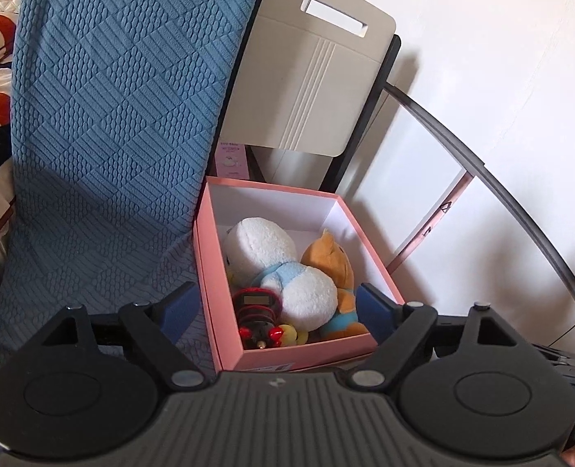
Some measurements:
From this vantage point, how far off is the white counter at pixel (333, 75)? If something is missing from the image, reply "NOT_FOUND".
NOT_FOUND
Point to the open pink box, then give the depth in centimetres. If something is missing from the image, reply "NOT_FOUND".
(214, 286), 44.5cm
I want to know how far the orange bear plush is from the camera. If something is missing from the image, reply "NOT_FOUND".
The orange bear plush sits about 51.4cm away.
